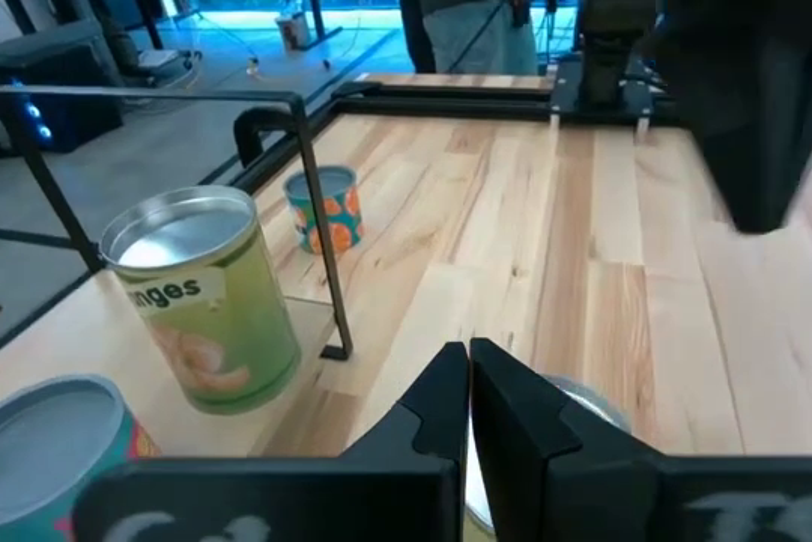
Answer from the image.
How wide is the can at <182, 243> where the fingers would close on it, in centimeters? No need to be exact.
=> It's about 6 cm across.
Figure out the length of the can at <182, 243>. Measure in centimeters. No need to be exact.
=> It's about 12 cm long.
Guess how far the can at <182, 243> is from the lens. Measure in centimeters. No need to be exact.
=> Close to 21 cm.
